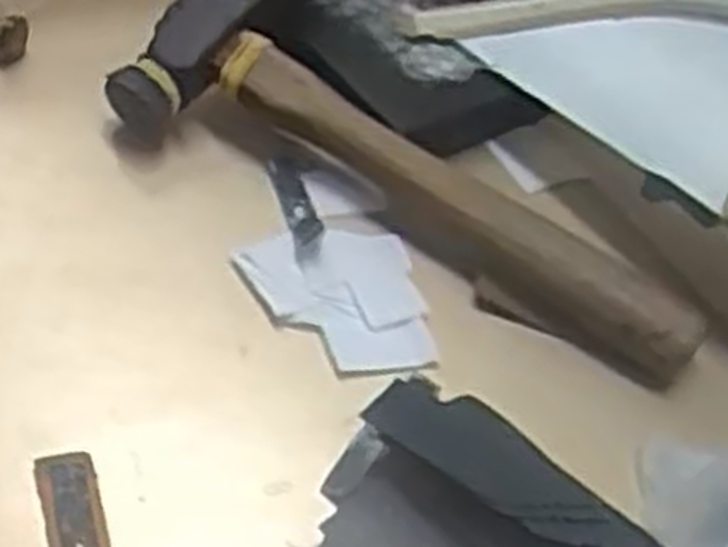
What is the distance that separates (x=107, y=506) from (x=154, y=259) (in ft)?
0.32

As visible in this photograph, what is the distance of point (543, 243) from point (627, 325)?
0.04 meters

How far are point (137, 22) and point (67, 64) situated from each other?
35mm

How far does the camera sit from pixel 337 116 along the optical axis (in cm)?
42.6

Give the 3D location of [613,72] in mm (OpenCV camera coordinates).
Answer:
(89, -71, 456)

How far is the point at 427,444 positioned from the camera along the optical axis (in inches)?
13.31

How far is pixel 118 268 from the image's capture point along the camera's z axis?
1.297ft

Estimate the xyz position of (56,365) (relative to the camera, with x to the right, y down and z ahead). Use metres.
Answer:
(-0.095, 0.028, 0.365)

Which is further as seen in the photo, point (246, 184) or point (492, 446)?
point (246, 184)

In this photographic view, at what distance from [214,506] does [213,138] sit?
0.16 meters

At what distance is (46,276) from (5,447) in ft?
0.23

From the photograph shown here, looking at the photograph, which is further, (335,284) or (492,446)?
(335,284)

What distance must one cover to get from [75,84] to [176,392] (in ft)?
0.49

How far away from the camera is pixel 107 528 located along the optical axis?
0.33m

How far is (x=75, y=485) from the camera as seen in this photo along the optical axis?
0.33m

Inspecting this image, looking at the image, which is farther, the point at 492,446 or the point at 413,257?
the point at 413,257

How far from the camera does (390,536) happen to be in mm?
330

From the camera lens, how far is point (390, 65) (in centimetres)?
45.7

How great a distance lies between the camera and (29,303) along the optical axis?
1.245 feet

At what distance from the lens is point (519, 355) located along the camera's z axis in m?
0.40

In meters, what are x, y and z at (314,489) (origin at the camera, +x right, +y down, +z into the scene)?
(-0.014, 0.062, 0.344)
